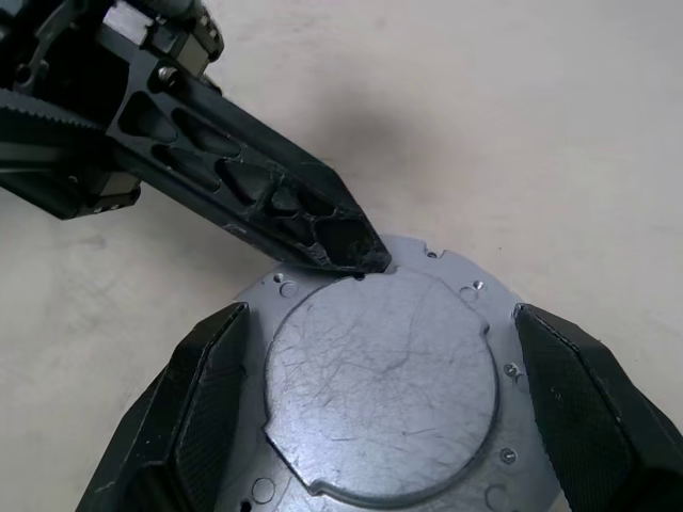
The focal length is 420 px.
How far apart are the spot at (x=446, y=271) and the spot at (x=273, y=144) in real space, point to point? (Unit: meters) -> 0.055
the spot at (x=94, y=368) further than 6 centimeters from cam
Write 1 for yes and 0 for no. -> 1
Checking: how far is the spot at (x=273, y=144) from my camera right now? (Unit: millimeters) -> 96
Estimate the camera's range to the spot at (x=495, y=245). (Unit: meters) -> 0.149
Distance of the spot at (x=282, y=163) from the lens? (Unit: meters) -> 0.095
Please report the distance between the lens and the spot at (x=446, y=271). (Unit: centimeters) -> 11.1
